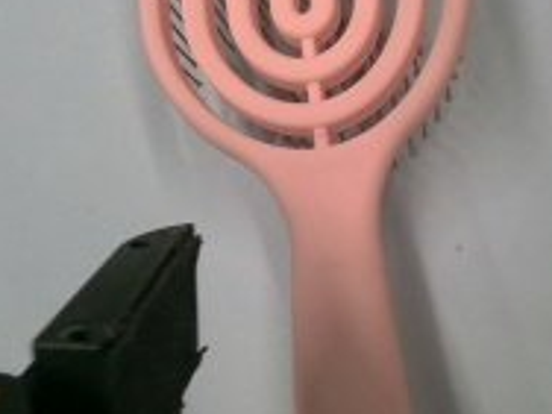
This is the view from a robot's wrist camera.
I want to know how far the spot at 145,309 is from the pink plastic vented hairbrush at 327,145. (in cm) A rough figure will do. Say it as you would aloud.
seven centimetres

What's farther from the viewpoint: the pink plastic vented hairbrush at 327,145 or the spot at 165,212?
the spot at 165,212

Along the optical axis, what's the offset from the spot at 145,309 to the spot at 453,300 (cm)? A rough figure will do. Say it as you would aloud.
seven centimetres

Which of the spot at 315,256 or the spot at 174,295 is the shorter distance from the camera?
the spot at 174,295

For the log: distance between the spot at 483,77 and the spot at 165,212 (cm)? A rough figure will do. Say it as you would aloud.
nine centimetres

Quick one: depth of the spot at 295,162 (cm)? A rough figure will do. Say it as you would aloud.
fourteen centimetres

